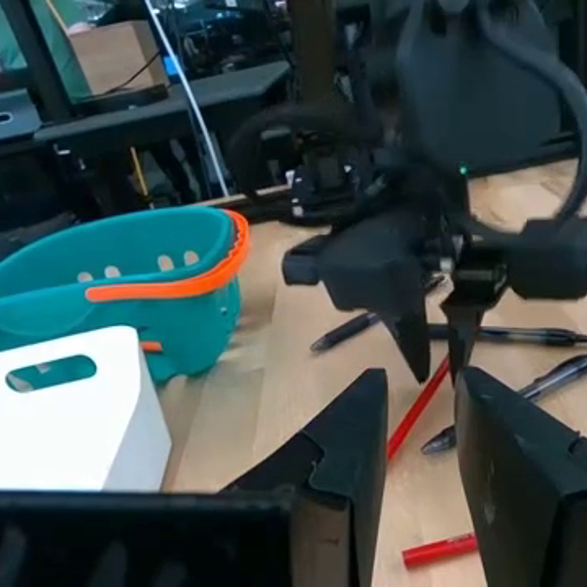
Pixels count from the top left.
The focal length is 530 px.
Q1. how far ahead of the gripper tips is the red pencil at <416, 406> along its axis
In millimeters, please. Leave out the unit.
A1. 203

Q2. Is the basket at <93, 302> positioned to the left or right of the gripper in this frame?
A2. left

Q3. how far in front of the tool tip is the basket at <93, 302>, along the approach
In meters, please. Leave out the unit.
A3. 0.234

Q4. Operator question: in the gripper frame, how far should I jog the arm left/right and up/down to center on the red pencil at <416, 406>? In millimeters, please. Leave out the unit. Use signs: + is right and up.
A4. 16, -128

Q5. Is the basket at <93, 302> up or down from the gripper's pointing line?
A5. down

